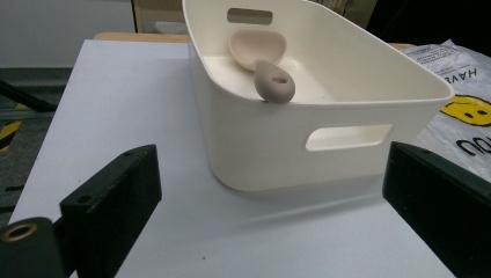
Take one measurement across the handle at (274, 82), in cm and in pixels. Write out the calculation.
Actual size ≈ 2.3 cm
Endpoints: (254, 79), (294, 86)
Apparent size = √((294 - 254)² + (86 - 79)²) = 41 px
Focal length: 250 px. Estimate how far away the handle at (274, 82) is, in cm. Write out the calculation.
Depth = focal length × actual size / apparent size = 250 × 2.3 / 41 = 14.0 cm
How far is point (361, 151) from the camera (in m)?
0.200
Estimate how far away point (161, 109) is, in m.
0.276
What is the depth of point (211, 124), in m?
0.183
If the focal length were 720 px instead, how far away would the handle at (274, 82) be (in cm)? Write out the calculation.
Depth = focal length × actual size / apparent size = 720 × 2.3 / 41 = 40.4 cm
